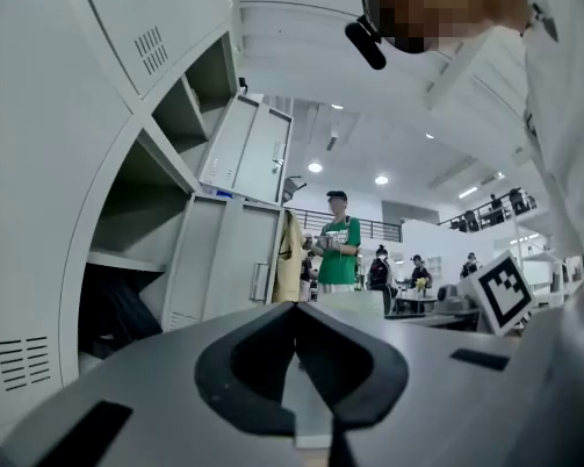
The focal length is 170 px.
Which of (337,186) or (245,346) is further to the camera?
(337,186)

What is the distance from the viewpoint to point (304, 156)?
5.59m

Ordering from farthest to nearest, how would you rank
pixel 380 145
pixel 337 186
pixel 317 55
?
pixel 337 186 → pixel 380 145 → pixel 317 55

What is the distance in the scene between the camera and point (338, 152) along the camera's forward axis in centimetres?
515.2

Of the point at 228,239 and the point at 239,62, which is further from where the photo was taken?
the point at 239,62

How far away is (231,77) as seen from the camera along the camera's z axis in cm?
47.7

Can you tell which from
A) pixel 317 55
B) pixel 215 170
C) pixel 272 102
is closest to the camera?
pixel 215 170

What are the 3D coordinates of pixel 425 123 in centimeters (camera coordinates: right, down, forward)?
(135.7, -107.4, 132.5)

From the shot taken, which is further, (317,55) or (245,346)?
(317,55)

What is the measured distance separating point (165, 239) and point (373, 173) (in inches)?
251.96

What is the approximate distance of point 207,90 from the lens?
1.685ft

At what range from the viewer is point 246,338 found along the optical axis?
6.7 centimetres

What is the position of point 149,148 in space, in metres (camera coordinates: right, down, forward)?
(-0.260, -0.151, 0.243)

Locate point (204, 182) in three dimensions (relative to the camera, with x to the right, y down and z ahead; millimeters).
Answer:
(-247, -141, 453)

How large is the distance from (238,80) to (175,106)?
292mm

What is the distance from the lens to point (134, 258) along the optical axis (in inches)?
16.44

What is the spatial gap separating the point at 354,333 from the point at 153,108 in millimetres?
389

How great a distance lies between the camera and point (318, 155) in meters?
5.44

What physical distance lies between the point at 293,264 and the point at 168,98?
99.2cm

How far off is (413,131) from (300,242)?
4.94 metres

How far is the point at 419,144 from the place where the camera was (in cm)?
403.2

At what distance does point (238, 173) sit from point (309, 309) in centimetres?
50.6

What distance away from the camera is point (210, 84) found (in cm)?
49.1
